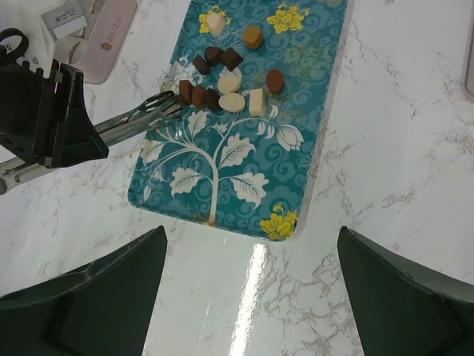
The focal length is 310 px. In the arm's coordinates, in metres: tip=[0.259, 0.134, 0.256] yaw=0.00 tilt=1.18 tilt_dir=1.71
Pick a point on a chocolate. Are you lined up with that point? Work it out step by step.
Chocolate: pixel (212, 52)
Going straight down, the gripper lands at: (322, 265)
Error right in the image ~ -0.139 m
Error up in the image ~ 0.322 m
Image right, in the arm's axes = (cos(yaw), sin(yaw)) = (cos(0.00), sin(0.00)) = (1.000, 0.000)
Image up, in the arm's axes = (-sin(yaw), cos(yaw)) = (0.000, 1.000)
Move = error right * image right + error up * image up = -0.139 * (1.000, 0.000) + 0.322 * (0.000, 1.000) = (-0.139, 0.322) m
New position = tip + move = (0.259, 0.134) + (-0.139, 0.322) = (0.120, 0.456) m
Length of the move = sqrt((-0.139)**2 + 0.322**2) = 0.351 m
Lined up (within 0.02 m)? 0.351 >= 0.02, so no
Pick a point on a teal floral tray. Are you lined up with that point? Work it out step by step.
Teal floral tray: pixel (221, 170)
Going straight down, the gripper lands at: (322, 265)
Error right in the image ~ -0.130 m
Error up in the image ~ 0.135 m
Image right, in the arm's axes = (cos(yaw), sin(yaw)) = (cos(0.00), sin(0.00)) = (1.000, 0.000)
Image up, in the arm's axes = (-sin(yaw), cos(yaw)) = (0.000, 1.000)
Move = error right * image right + error up * image up = -0.130 * (1.000, 0.000) + 0.135 * (0.000, 1.000) = (-0.130, 0.135) m
New position = tip + move = (0.259, 0.134) + (-0.130, 0.135) = (0.129, 0.269) m
Length of the move = sqrt((-0.130)**2 + 0.135**2) = 0.187 m
Lined up (within 0.02 m)? 0.187 >= 0.02, so no
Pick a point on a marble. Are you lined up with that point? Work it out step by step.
Marble: pixel (412, 172)
Going straight down, the gripper lands at: (322, 265)
Error right in the image ~ 0.112 m
Error up in the image ~ 0.101 m
Image right, in the arm's axes = (cos(yaw), sin(yaw)) = (cos(0.00), sin(0.00)) = (1.000, 0.000)
Image up, in the arm's axes = (-sin(yaw), cos(yaw)) = (0.000, 1.000)
Move = error right * image right + error up * image up = 0.112 * (1.000, 0.000) + 0.101 * (0.000, 1.000) = (0.112, 0.101) m
New position = tip + move = (0.259, 0.134) + (0.112, 0.101) = (0.371, 0.235) m
Length of the move = sqrt(0.112**2 + 0.101**2) = 0.151 m
Lined up (within 0.02 m)? 0.151 >= 0.02, so no
